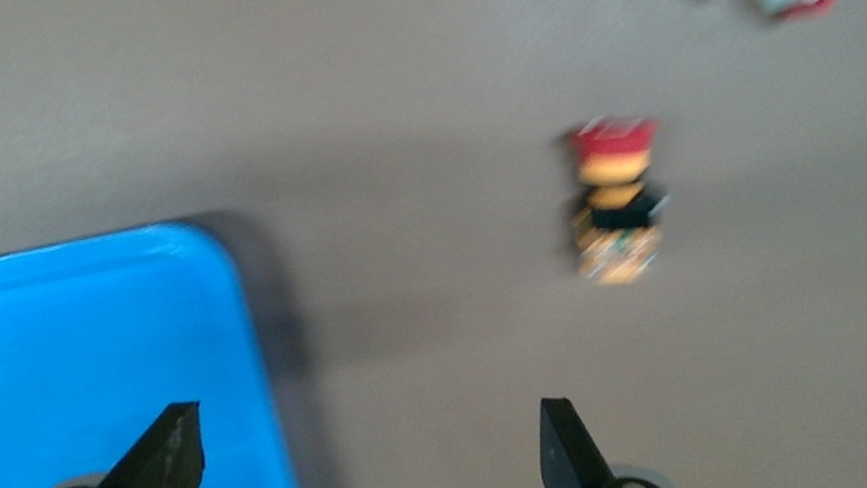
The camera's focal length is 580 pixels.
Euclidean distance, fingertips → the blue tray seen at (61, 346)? 0.272 metres
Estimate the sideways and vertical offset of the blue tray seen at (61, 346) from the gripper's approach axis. left by 0.197 metres and down by 0.050 metres
